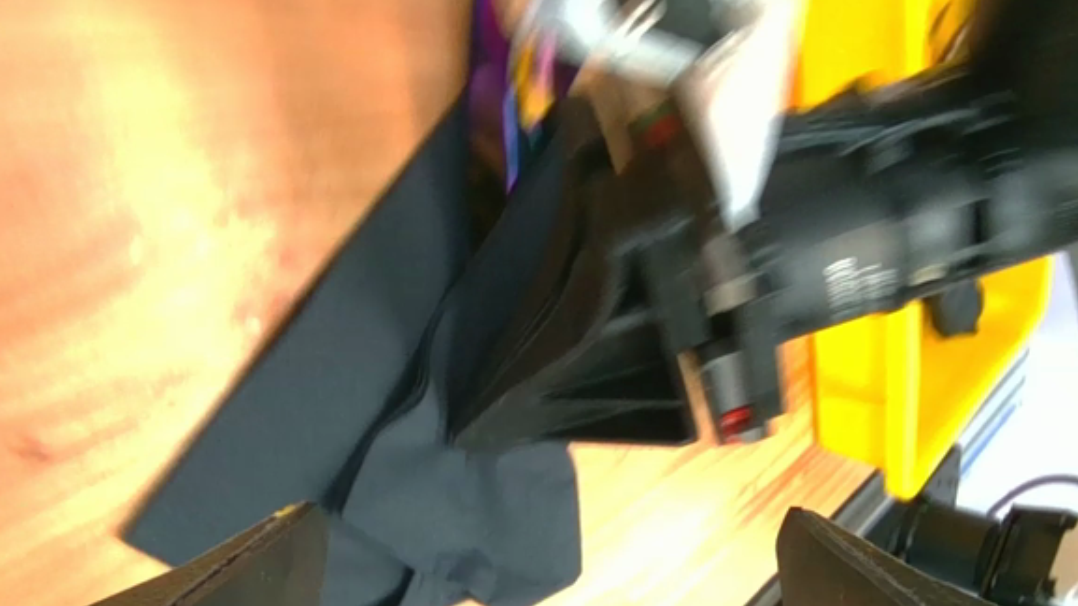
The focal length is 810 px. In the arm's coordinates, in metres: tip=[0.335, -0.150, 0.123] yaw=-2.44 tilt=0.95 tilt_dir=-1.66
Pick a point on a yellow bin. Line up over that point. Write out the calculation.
Yellow bin: at (899, 384)
Spot straight below the gripper: (264, 410)
Gap right in the image ≈ 0.317 m
Gap up in the image ≈ -0.029 m, ignoring height (the point only appears above the landing spot because of the viewpoint)
Image right, in the arm's axes = (cos(yaw), sin(yaw)) = (cos(-2.44), sin(-2.44)) = (-0.764, -0.645)
Image up, in the arm's axes = (-sin(yaw), cos(yaw)) = (0.645, -0.764)
Move = gap right * image right + gap up * image up = 0.317 * (-0.764, -0.645) + (-0.029) * (0.645, -0.764) = (-0.261, -0.182) m
Target = tip + move = (0.335, -0.150) + (-0.261, -0.182) = (0.074, -0.332) m
Distance to move = sqrt((-0.261)^2 + (-0.182)^2) = 0.318 m
Lined up before moving (within 0.02 m)? 0.318 >= 0.02, so no
